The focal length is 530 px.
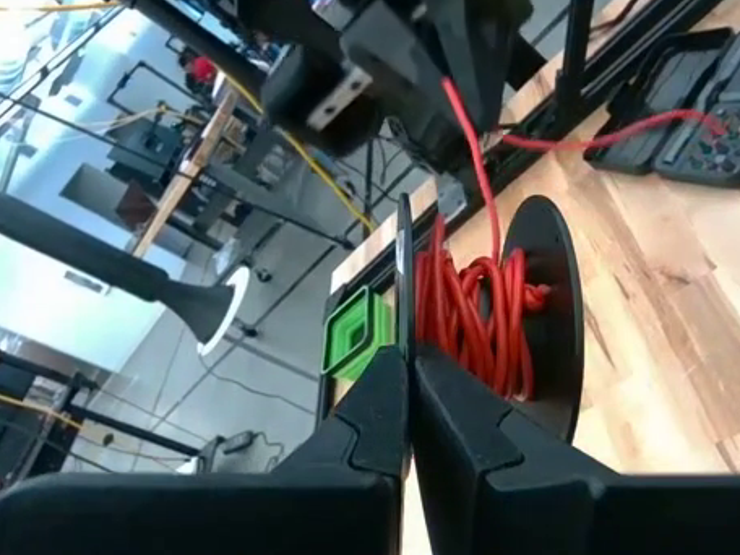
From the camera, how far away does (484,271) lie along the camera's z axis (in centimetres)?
13.4

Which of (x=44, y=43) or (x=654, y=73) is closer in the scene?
(x=654, y=73)

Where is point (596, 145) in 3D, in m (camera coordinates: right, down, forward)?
(0.258, -0.151, 0.600)

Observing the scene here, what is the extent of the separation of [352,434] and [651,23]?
0.73 metres

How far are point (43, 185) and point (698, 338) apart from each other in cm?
545.3

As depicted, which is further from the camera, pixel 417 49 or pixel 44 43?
pixel 44 43

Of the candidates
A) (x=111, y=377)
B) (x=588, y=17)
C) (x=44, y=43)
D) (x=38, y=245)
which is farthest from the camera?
(x=111, y=377)

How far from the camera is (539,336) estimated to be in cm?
13.4

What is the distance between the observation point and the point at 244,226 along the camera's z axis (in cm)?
413.5

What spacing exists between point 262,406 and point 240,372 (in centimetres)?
69.3

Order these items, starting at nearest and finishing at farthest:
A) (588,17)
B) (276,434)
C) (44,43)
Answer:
(588,17)
(276,434)
(44,43)

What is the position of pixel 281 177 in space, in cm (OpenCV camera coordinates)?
(-65.5, -73.6, 387.8)

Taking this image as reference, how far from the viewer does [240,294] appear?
2223mm

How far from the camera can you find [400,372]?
89 millimetres

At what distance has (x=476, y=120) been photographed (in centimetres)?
20.5

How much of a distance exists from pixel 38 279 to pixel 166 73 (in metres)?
2.40

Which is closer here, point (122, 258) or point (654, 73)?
point (654, 73)

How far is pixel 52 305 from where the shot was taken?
5.25 m

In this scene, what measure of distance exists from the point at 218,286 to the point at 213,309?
104 millimetres

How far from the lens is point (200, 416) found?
4153 millimetres

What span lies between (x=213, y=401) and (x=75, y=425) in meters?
1.47

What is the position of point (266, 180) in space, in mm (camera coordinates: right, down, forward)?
(-759, -709, 3857)

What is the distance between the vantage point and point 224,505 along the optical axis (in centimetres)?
3.4
